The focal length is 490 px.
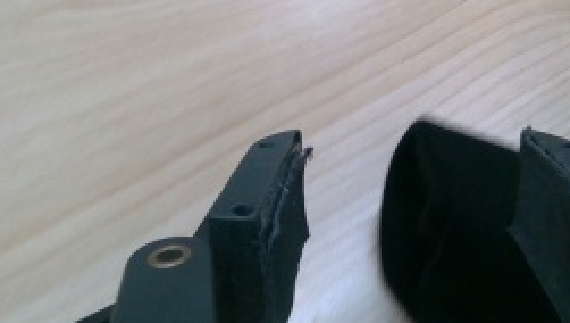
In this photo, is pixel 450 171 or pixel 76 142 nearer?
pixel 450 171

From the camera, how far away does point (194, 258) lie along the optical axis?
0.071m

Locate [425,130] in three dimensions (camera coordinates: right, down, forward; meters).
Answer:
(0.058, -0.013, 0.198)

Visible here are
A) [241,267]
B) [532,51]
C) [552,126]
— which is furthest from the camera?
[532,51]

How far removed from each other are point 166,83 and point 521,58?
16.2 centimetres

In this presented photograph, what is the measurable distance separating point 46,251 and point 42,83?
77mm

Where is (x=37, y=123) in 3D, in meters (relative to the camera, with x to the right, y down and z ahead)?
(-0.097, -0.015, 0.213)

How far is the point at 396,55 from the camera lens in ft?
0.729

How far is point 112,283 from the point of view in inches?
6.99

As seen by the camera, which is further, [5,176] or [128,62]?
[128,62]

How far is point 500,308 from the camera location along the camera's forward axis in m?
0.161

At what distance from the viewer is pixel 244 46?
0.229m

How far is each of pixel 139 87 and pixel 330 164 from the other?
0.089m

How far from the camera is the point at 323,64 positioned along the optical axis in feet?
0.727

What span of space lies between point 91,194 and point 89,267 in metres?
0.028

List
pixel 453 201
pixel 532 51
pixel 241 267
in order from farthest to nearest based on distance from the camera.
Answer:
pixel 532 51 → pixel 453 201 → pixel 241 267

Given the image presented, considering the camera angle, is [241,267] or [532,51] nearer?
[241,267]

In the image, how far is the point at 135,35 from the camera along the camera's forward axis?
9.25 inches

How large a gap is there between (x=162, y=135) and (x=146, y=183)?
2.2cm

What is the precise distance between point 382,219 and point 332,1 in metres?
0.119

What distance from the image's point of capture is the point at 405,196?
18.4 centimetres

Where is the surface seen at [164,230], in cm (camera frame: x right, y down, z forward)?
(-4.2, 2.5, 18.6)

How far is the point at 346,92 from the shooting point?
0.213 meters
